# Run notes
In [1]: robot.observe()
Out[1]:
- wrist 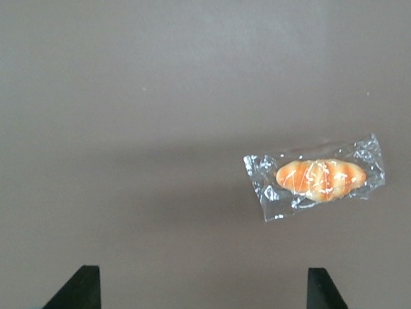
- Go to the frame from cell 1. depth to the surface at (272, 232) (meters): 0.555
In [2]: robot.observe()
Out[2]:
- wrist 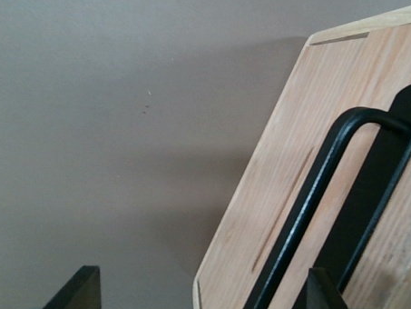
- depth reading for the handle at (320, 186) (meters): 0.164
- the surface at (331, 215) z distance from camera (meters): 0.198
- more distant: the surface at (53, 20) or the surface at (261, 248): surface at (53, 20)
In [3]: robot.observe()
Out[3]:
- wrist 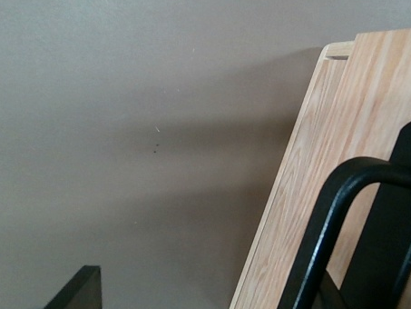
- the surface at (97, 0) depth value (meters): 0.326
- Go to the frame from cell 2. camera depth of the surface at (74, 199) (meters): 0.422
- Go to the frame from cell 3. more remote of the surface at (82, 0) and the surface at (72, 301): surface at (82, 0)
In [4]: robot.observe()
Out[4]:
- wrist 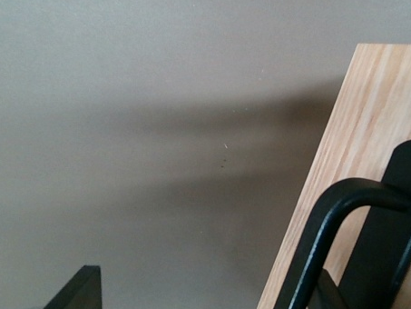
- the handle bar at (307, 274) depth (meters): 0.130
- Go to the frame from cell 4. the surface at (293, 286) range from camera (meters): 0.133
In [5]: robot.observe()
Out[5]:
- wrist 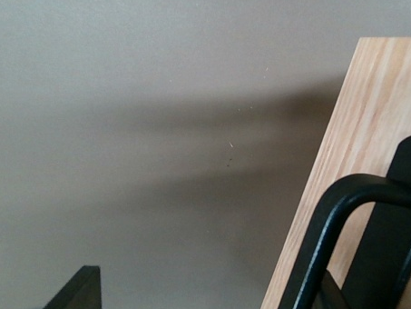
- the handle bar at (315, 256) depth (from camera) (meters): 0.126
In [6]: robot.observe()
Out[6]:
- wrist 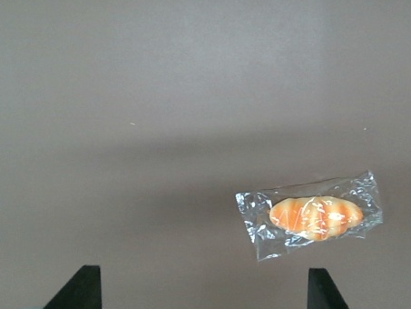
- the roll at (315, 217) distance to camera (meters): 0.480
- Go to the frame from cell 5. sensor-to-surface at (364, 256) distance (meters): 0.153
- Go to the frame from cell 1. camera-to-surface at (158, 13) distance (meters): 0.495
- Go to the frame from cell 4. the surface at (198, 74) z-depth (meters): 0.356
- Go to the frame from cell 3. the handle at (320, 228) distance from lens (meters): 0.125
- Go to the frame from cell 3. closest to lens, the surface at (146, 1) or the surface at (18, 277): surface at (146, 1)
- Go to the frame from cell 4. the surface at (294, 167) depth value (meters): 0.400
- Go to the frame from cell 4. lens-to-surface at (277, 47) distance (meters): 0.356
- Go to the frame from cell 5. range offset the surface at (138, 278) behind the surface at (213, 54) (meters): 0.071
